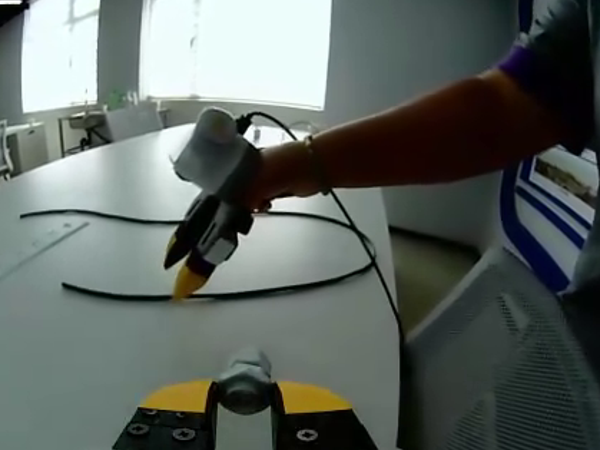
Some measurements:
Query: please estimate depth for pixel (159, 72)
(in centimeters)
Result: Close to 258.9 cm.
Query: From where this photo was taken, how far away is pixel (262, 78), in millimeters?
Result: Approximately 2402 mm.
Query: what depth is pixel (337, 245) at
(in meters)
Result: It's about 0.548 m away.
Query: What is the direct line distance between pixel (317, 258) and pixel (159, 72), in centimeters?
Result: Just about 300.4 cm.
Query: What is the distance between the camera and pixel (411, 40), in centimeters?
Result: Around 191.4 cm.
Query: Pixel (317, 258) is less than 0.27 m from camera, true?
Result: No.
